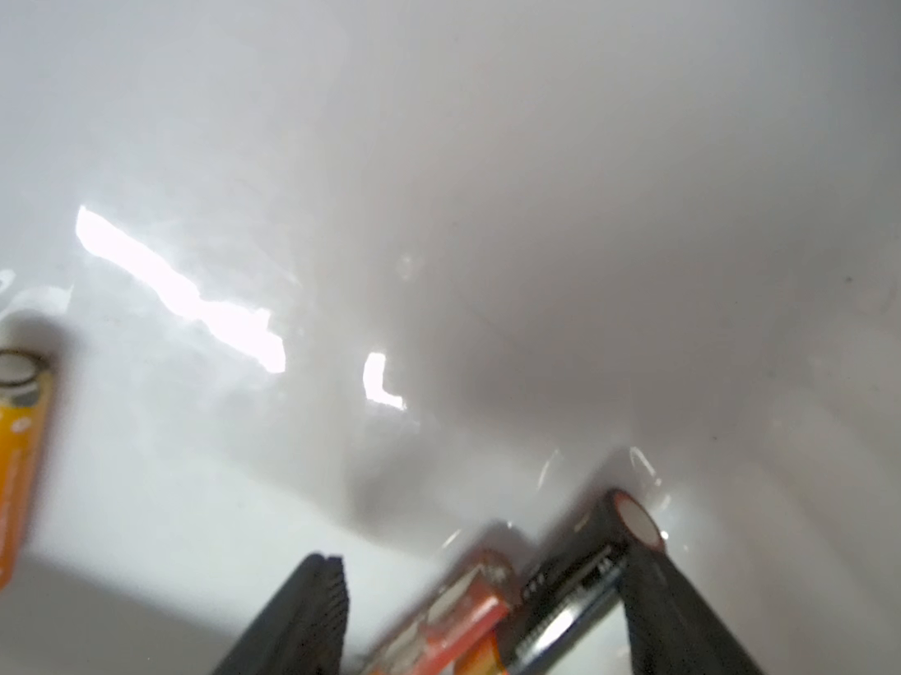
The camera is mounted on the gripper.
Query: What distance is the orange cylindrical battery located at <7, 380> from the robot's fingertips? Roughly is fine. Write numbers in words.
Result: three inches
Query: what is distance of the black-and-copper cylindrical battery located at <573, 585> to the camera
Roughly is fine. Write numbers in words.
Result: four inches
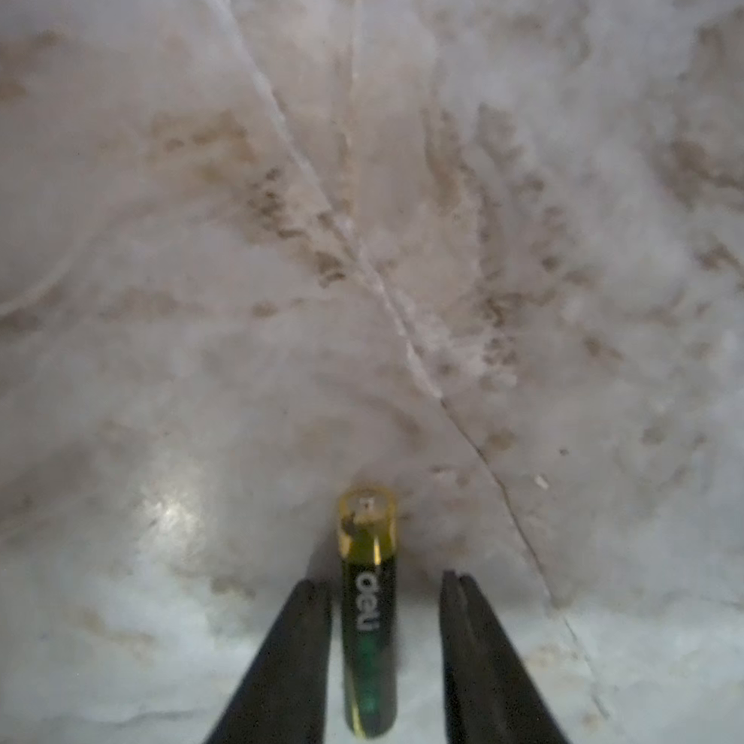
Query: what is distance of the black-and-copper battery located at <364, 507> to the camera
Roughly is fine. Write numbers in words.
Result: three inches
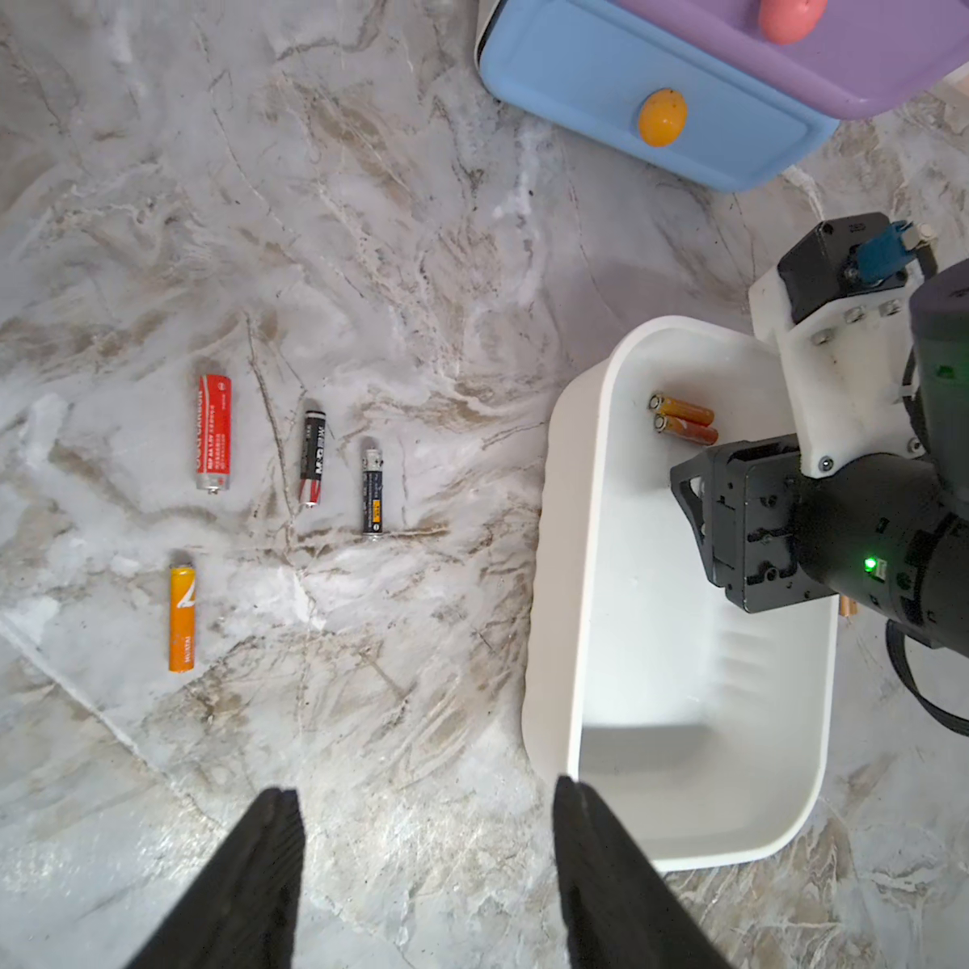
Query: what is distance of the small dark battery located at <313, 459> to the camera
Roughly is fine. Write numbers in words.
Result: ten inches
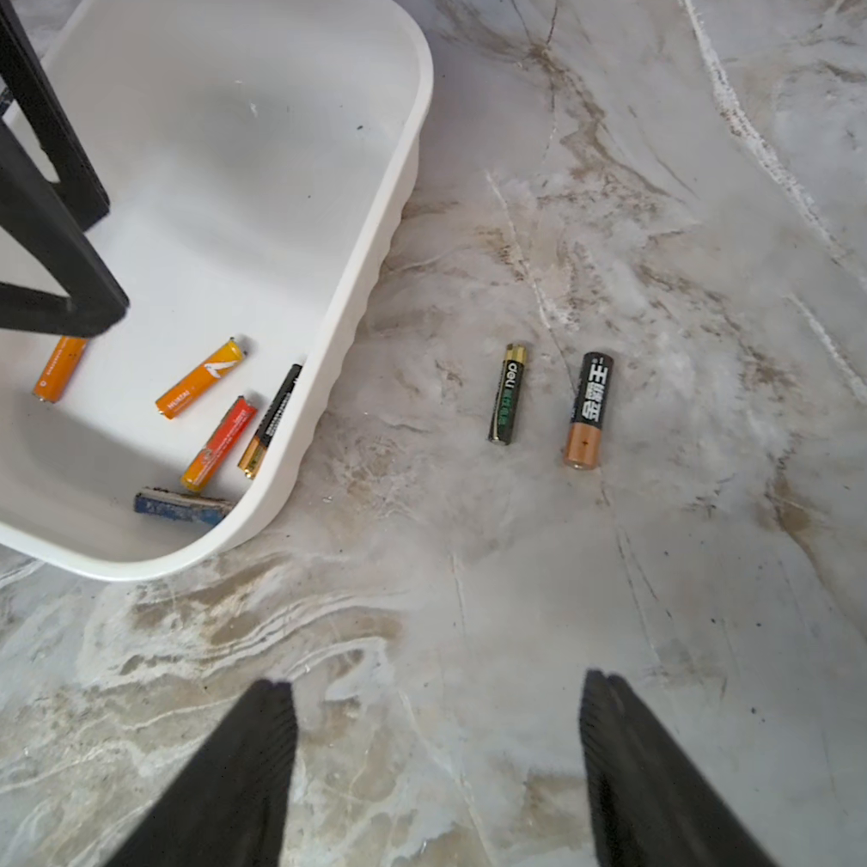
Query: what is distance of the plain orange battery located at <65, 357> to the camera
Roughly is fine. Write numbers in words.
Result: ten inches
